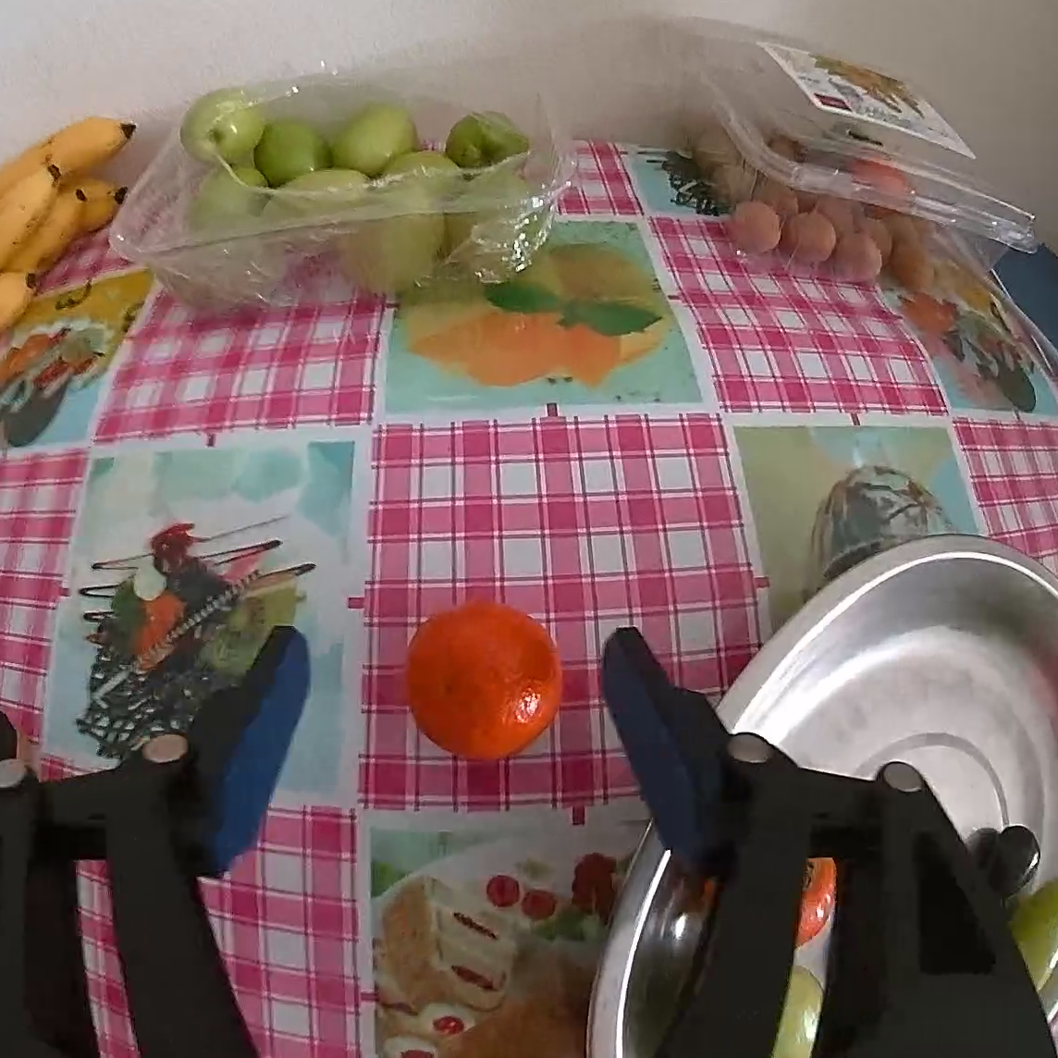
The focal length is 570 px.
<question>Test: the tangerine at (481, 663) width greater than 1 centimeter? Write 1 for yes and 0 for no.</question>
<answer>1</answer>
